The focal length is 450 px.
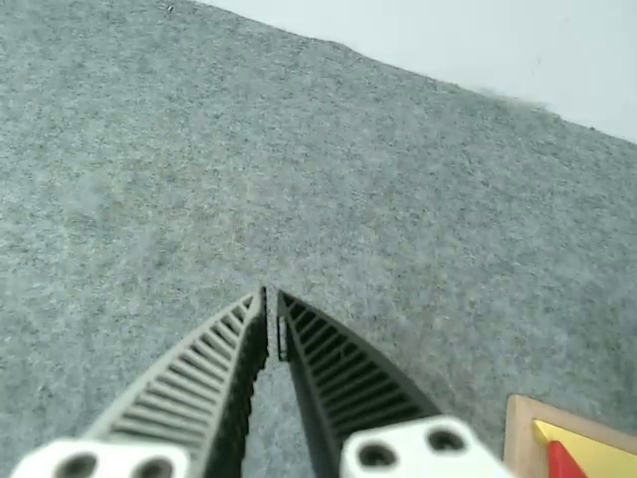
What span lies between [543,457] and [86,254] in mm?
224

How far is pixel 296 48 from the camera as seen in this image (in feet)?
0.951

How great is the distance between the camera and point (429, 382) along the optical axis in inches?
8.29

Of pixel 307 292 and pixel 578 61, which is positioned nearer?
pixel 307 292

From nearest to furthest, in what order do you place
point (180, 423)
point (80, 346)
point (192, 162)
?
point (180, 423)
point (80, 346)
point (192, 162)

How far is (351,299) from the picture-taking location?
0.727 feet

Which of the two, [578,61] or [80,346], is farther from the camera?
[578,61]

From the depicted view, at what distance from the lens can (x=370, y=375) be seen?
0.304 feet

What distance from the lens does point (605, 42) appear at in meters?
0.288

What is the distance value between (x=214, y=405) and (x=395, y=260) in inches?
6.50

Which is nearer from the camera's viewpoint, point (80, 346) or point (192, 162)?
point (80, 346)

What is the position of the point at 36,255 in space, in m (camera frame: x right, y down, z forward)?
(-0.120, 0.008, 0.200)

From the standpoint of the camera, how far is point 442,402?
208mm

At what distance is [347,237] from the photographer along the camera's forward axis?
0.237 m

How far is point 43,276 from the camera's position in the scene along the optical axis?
0.642ft

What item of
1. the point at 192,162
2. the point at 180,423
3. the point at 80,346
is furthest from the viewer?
the point at 192,162

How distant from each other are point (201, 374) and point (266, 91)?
21.3 cm

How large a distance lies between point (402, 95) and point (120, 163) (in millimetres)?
172

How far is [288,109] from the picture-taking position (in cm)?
26.7

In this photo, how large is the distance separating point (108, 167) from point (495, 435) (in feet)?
0.739

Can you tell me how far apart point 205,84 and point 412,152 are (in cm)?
12.9

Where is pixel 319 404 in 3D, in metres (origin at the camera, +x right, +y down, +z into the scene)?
(0.002, 0.033, 0.089)

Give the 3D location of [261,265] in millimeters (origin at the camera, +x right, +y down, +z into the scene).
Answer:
(-24, 14, 220)
